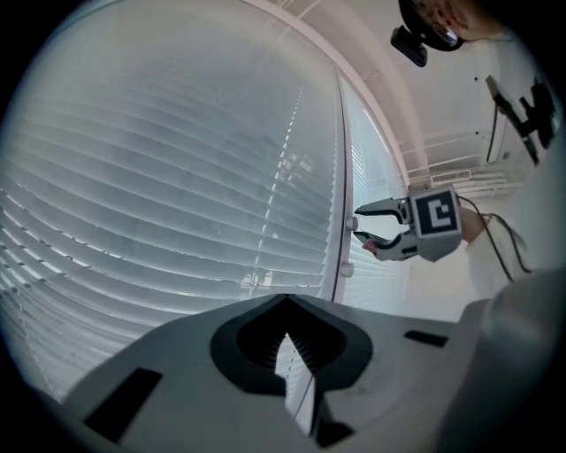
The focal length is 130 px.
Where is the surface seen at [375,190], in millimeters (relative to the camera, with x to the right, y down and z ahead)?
(409, -161, 523)

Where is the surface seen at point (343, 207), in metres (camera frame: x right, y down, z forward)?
(0.130, -0.041, 0.277)

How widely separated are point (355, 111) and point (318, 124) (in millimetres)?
554

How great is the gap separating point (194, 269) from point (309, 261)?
189 mm

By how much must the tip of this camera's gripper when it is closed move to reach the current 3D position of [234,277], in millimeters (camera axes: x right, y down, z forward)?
(-74, 15, 56)

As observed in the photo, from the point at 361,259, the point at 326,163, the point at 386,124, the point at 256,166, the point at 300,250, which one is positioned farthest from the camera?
the point at 386,124

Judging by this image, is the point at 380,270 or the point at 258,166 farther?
the point at 380,270

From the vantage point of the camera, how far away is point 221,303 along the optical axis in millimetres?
152

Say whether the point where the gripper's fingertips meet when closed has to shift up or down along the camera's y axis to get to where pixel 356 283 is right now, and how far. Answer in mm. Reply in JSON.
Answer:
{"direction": "down", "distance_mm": 125}

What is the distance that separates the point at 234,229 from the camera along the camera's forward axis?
17.1 centimetres

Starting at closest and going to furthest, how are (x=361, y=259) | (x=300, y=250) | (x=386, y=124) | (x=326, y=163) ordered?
1. (x=300, y=250)
2. (x=326, y=163)
3. (x=361, y=259)
4. (x=386, y=124)

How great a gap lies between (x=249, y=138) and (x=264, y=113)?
77mm

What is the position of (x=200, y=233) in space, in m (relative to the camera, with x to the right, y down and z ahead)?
(-0.102, 0.008, 0.146)

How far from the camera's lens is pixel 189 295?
131mm

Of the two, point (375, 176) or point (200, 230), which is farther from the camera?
point (375, 176)

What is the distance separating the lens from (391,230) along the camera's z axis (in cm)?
62.1

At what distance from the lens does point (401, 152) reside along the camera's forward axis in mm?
1645

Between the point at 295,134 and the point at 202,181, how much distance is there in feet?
0.698

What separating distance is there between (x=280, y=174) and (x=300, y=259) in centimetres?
15.2

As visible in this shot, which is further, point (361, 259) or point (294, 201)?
point (361, 259)

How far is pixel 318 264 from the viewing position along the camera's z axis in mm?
256

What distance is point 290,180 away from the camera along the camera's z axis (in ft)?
0.759

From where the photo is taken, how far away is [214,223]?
0.157 metres

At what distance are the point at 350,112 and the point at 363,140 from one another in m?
0.153

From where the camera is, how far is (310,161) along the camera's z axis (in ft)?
0.880

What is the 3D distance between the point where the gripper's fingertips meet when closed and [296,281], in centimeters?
12.2

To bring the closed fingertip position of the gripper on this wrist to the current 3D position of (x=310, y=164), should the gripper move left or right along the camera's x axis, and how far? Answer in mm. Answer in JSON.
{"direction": "right", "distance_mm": 48}
